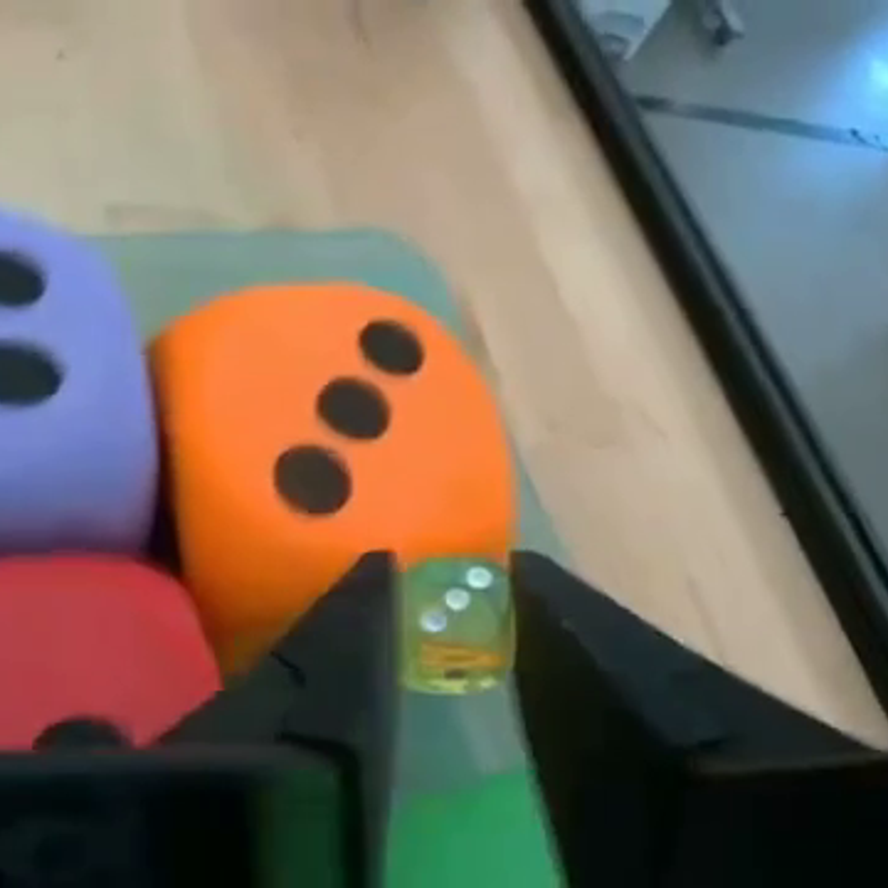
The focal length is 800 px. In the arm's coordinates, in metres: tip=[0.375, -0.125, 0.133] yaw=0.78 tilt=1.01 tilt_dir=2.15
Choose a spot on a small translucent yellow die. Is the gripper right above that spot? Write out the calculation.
Small translucent yellow die: at (457, 627)
Spot straight below the gripper: (449, 586)
Gap right in the picture ≈ -0.003 m
Gap up in the picture ≈ -0.011 m
Picture right, in the arm's axes = (cos(yaw), sin(yaw)) = (cos(0.78), sin(0.78)) = (0.711, 0.703)
Picture up, in the arm's axes = (-sin(yaw), cos(yaw)) = (-0.703, 0.711)
Move = gap right * picture right + gap up * picture up = -0.003 * (0.711, 0.703) + (-0.011) * (-0.703, 0.711) = (0.006, -0.010) m
Target = tip + move = (0.375, -0.125) + (0.006, -0.010) = (0.381, -0.135) m
Length of the move = sqrt(0.006^2 + (-0.010)^2) = 0.012 m
Lined up (within 0.02 m)? 0.012 < 0.02, so yes
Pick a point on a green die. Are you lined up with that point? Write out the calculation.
Green die: at (479, 827)
Spot straight below the gripper: (449, 586)
Gap right in the picture ≈ 0.052 m
Gap up in the picture ≈ -0.009 m
Picture right, in the arm's axes = (cos(yaw), sin(yaw)) = (cos(0.78), sin(0.78)) = (0.711, 0.703)
Picture up, in the arm's axes = (-sin(yaw), cos(yaw)) = (-0.703, 0.711)
Move = gap right * picture right + gap up * picture up = 0.052 * (0.711, 0.703) + (-0.009) * (-0.703, 0.711) = (0.043, 0.030) m
Target = tip + move = (0.375, -0.125) + (0.043, 0.030) = (0.418, -0.095) m
Length of the move = sqrt(0.043^2 + 0.030^2) = 0.052 m
Lined up (within 0.02 m)? 0.052 >= 0.02, so no
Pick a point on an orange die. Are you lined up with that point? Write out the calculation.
Orange die: at (329, 445)
Spot straight below the gripper: (449, 586)
Gap right in the picture ≈ -0.007 m
Gap up in the picture ≈ 0.052 m
Picture right, in the arm's axes = (cos(yaw), sin(yaw)) = (cos(0.78), sin(0.78)) = (0.711, 0.703)
Picture up, in the arm's axes = (-sin(yaw), cos(yaw)) = (-0.703, 0.711)
Move = gap right * picture right + gap up * picture up = -0.007 * (0.711, 0.703) + 0.052 * (-0.703, 0.711) = (-0.042, 0.032) m
Target = tip + move = (0.375, -0.125) + (-0.042, 0.032) = (0.333, -0.093) m
Length of the move = sqrt((-0.042)^2 + 0.032^2) = 0.053 m
Lined up (within 0.02 m)? 0.053 >= 0.02, so no
